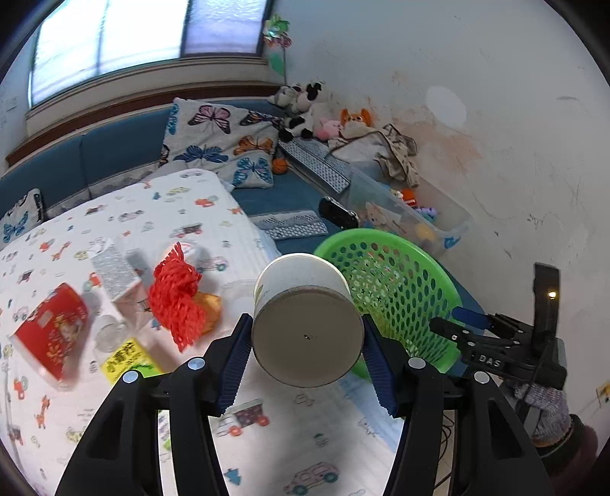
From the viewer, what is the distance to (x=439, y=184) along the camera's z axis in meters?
0.80

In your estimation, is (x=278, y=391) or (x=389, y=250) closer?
(x=278, y=391)

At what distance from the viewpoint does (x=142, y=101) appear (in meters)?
0.87

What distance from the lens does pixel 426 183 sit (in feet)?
2.73

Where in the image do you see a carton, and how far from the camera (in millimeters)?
(114, 272), 189 millimeters

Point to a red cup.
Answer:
[51, 335]

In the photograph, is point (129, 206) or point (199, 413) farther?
point (129, 206)

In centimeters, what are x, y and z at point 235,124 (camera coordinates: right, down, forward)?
(-33.4, -66.0, 97.5)

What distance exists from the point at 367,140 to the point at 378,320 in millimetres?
775

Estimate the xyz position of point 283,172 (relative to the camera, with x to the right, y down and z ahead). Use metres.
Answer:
(-0.112, -0.455, 1.171)

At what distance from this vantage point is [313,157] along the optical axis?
3.470ft

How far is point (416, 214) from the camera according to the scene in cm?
61.6

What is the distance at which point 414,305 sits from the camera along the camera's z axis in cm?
42.3

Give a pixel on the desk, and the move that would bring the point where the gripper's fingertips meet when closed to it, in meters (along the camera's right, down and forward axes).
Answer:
(126,217), offset (-0.329, -0.112, 0.206)

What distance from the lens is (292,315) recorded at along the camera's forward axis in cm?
9.9

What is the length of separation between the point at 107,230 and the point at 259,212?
2.117ft

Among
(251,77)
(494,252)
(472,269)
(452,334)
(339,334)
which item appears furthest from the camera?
(251,77)

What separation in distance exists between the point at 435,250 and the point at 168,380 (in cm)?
77.9

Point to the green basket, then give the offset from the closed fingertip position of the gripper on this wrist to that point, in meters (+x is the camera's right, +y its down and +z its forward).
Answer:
[438, 282], offset (0.242, 0.006, 0.243)

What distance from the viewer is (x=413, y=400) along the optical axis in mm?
60

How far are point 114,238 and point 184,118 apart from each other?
852mm

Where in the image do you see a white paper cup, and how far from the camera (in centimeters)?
(307,324), 10.0 centimeters
